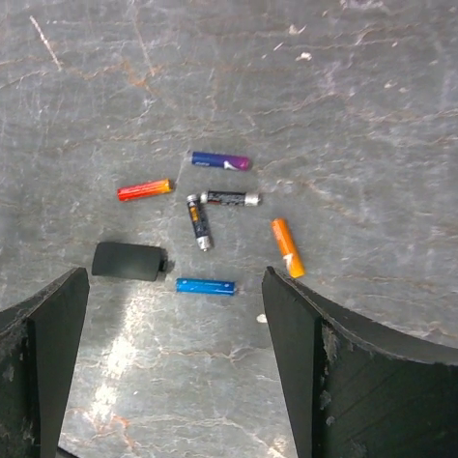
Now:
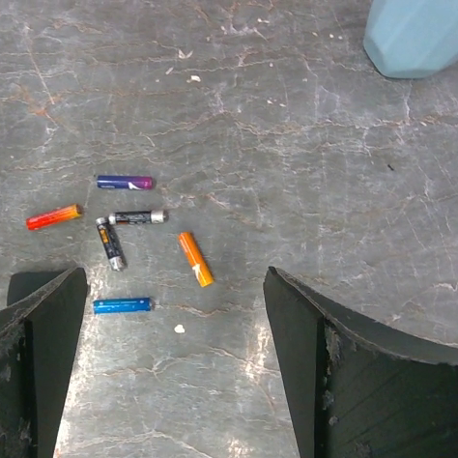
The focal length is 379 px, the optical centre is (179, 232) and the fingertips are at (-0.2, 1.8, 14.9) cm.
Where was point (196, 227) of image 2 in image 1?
[291, 215]
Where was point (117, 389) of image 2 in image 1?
[191, 370]
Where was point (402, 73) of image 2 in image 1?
out of view
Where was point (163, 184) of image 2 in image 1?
[260, 166]
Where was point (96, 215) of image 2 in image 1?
[186, 192]
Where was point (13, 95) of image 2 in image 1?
[114, 64]
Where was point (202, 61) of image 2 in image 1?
[315, 37]
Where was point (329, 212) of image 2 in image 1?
[445, 213]
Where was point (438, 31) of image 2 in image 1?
out of view
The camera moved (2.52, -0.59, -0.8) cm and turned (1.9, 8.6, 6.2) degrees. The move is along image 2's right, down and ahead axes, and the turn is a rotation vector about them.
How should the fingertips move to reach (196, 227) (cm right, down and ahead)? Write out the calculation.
Same point in image 1: (291, 215)
Lens distortion: small
Without the rotation = (291, 215) rotated by (-1.9, -8.6, -6.2) degrees = (230, 219)
Shift in x = 230 - 196 = 34 px
Pixels from centre = 230 - 179 = 51 px
Depth = (focal length * move right - pixels from centre * move ahead) / shift = (379 * 2.52 - 51 * (-0.8)) / 34 = (955.08 - (-40.8)) / 34 = 995.88 / 34 = 29.3 cm
Right of the camera = (x - centre x) * depth / focal length = (196 - 179) * 29.3 / 379 = 1.3 cm
Down from the camera = (y - centre y) * depth / focal length = (227 - 232) * 29.3 / 379 = -0.4 cm
Offset = (right, down, depth) - fingertips = (1.3, -0.4, 29.3) - (-0.2, 1.8, 14.9) = (1.5, -2.2, 14.4) cm
Is that point where the fingertips would close? no
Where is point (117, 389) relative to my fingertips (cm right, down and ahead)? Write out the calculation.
Same point in image 1: (191, 370)
Lens distortion: small
Without the rotation = (191, 370) rotated by (-1.9, -8.6, -6.2) degrees = (150, 386)
Shift in x = 150 - 117 = 33 px
Pixels from centre = 150 - 179 = -29 px
Depth = (focal length * move right - pixels from centre * move ahead) / shift = (379 * 2.52 - (-29) * (-0.8)) / 33 = (955.08 - 23.2) / 33 = 931.88 / 33 = 28.2 cm
Right of the camera = (x - centre x) * depth / focal length = (117 - 179) * 28.2 / 379 = -4.6 cm
Down from the camera = (y - centre y) * depth / focal length = (389 - 232) * 28.2 / 379 = 11.7 cm
Offset = (right, down, depth) - fingertips = (-4.6, 11.7, 28.2) - (-0.2, 1.8, 14.9) = (-4.4, 9.9, 13.3) cm
Is that point where the fingertips would close? no
